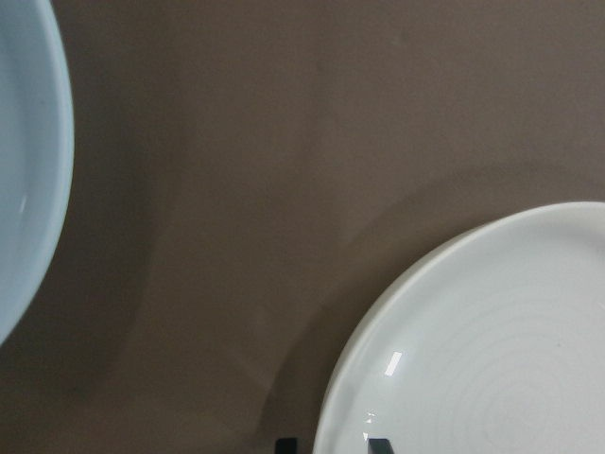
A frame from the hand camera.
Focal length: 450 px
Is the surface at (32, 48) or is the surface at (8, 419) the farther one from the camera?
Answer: The surface at (8, 419) is the more distant one.
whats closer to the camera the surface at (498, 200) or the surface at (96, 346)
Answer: I'd say the surface at (96, 346).
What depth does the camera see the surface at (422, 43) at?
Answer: I'd say 14.9 cm.
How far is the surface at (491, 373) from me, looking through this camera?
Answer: About 16.7 cm from the camera.
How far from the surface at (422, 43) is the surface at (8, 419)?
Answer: That's roughly 18.2 cm.
